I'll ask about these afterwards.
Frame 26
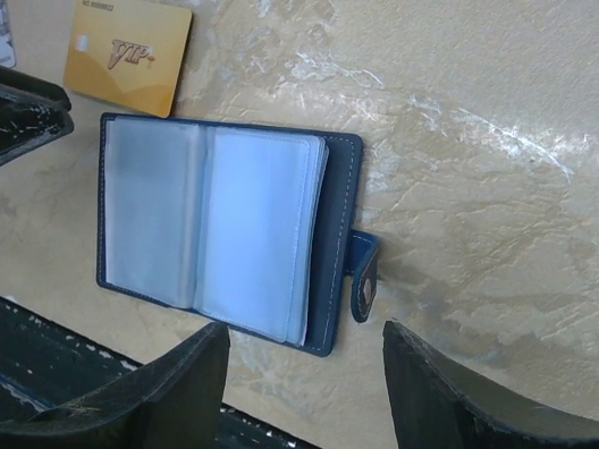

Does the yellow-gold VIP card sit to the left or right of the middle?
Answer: left
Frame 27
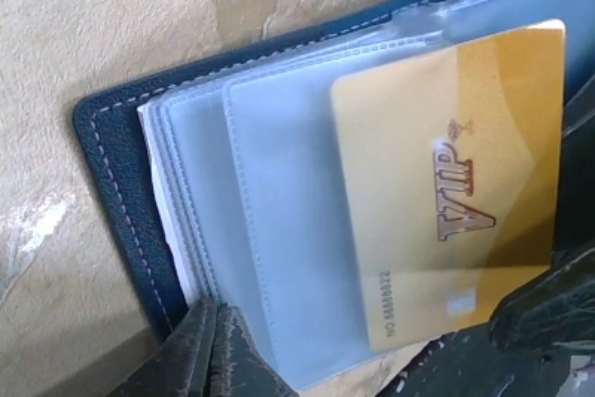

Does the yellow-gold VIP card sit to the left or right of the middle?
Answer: right
